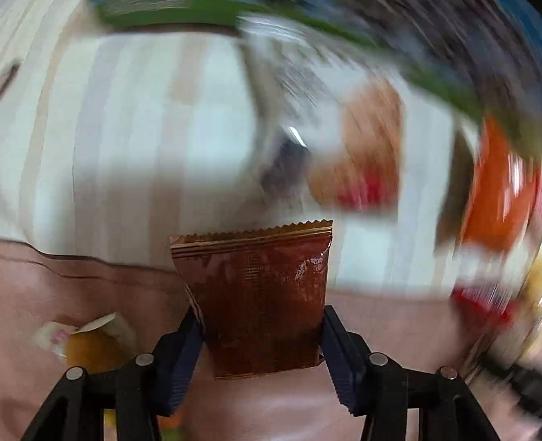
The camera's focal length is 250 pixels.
* **pixel (308, 255) depth from viewpoint:** 87 mm
* **how much farther pixel (75, 202) is than pixel (303, 351):** 28 mm
* **viewer distance to pixel (310, 300):** 92 mm
